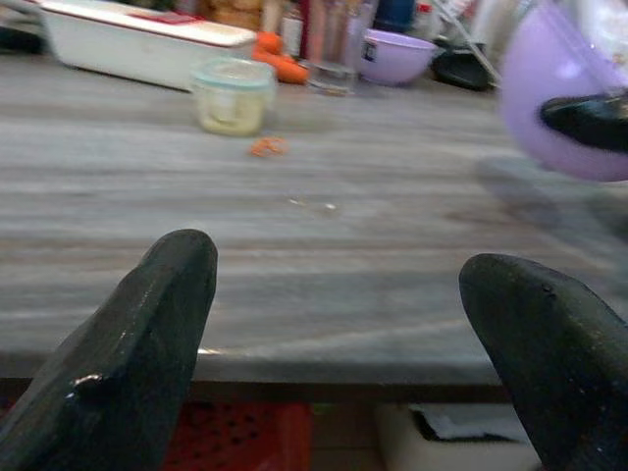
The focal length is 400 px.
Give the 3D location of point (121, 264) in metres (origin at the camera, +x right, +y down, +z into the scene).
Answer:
(-0.089, 0.013, 0.180)

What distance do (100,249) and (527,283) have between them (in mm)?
179

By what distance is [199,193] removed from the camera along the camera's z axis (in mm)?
243

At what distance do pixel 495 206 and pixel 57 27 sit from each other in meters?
0.451

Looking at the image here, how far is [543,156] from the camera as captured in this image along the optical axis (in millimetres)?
269

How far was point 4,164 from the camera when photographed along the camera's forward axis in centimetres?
24.0

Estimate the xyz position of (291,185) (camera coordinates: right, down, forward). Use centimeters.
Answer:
(-1.7, -3.4, 26.9)

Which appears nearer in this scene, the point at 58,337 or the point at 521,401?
the point at 521,401

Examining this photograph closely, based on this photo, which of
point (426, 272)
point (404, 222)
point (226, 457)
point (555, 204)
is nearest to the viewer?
point (426, 272)

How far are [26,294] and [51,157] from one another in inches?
5.31

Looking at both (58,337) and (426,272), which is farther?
(426,272)

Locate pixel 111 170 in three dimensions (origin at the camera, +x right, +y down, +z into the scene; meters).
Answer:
(-0.132, -0.042, 0.253)

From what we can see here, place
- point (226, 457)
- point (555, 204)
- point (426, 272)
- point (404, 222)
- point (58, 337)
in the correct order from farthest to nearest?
point (226, 457) > point (555, 204) > point (404, 222) > point (426, 272) > point (58, 337)

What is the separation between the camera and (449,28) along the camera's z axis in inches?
27.48

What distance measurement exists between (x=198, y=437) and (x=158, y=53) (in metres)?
0.378

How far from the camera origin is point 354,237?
0.226 meters

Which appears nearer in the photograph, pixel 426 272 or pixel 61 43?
pixel 426 272

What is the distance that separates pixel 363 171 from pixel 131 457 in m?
0.266

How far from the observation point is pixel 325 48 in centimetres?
47.2

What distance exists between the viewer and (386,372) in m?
0.161

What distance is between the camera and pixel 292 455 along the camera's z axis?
415 millimetres

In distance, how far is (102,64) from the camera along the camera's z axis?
0.414 m

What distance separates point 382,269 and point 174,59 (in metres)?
0.324
